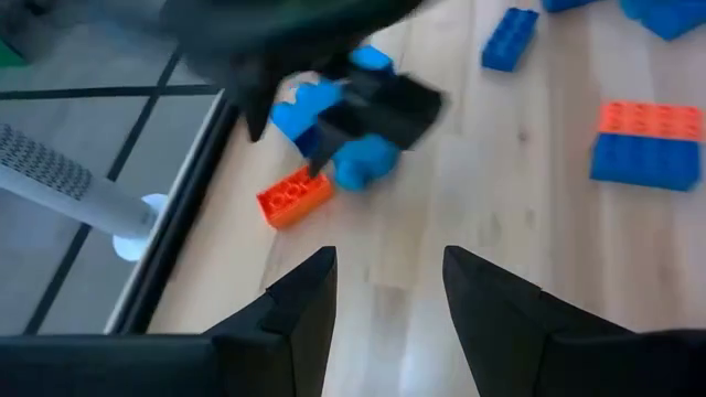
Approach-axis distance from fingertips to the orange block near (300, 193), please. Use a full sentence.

Counting only the direction the gripper points, the orange block near (300, 193) is ahead of the jaw tips by 20.3 cm.

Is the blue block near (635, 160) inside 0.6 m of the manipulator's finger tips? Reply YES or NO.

YES

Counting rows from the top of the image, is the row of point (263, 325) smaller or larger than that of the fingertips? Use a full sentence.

The row number is larger for point (263, 325).

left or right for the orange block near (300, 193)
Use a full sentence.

To bring the tool in line with the orange block near (300, 193), nudge it left.

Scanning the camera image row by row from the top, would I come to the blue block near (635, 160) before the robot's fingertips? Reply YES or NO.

YES.

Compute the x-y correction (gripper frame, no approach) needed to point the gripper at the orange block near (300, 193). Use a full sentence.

To line the gripper up with the orange block near (300, 193) in its own frame, it should move 6.0 cm left and 4.6 cm down.

